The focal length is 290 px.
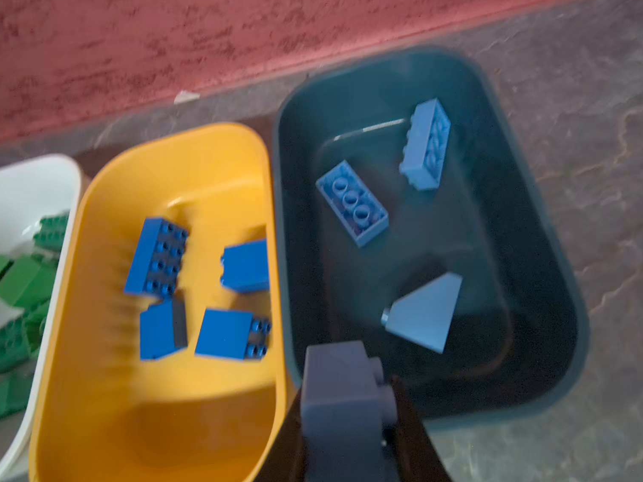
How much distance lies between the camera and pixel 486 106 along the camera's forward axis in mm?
193

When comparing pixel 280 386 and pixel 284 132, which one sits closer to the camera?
pixel 280 386

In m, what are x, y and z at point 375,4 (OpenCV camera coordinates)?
(0.061, -0.243, 0.305)

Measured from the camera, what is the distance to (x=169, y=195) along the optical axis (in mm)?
299

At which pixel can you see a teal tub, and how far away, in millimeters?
(552, 270), 152 millimeters

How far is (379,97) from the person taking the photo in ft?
0.826

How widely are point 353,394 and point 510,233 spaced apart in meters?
0.178

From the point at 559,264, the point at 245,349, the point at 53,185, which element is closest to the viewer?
the point at 559,264

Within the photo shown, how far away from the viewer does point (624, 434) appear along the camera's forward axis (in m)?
0.165

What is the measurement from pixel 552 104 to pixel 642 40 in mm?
108

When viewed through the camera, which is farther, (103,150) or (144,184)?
(103,150)

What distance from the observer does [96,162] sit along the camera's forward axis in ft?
1.212

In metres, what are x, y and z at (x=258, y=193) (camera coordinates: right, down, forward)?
(-0.059, -0.043, 0.286)

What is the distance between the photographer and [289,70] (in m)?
0.354

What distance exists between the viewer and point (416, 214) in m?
0.239

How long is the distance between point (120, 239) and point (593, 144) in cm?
41.9

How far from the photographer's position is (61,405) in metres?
0.207

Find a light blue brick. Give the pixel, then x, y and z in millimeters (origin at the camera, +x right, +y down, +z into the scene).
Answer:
(340, 420), at (5, 39, 68)

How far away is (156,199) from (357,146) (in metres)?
0.202
